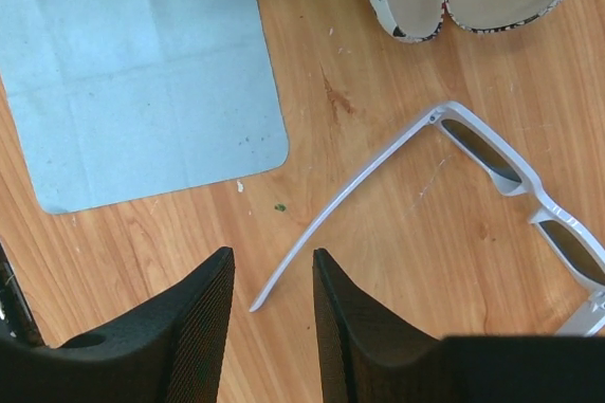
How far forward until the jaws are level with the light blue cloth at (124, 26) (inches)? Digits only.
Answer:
5.5
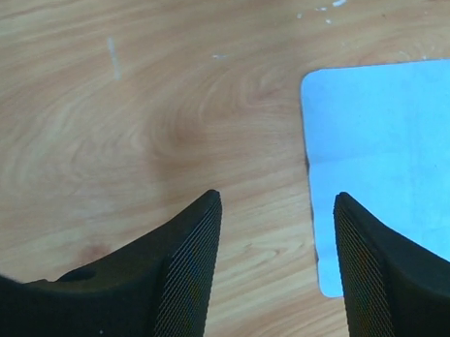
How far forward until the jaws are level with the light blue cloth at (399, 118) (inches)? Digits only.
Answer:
4.0
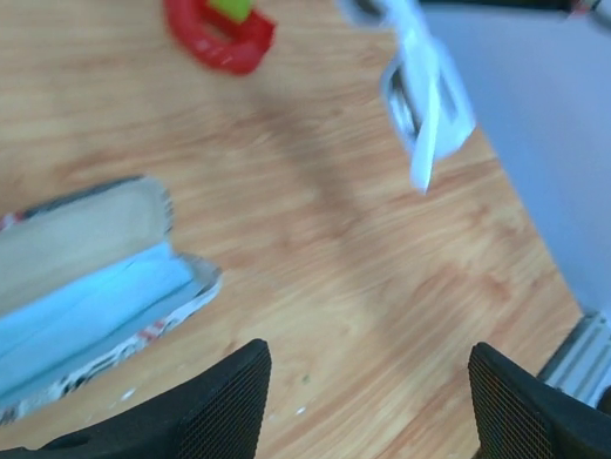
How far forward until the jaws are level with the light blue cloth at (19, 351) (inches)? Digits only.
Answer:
2.5
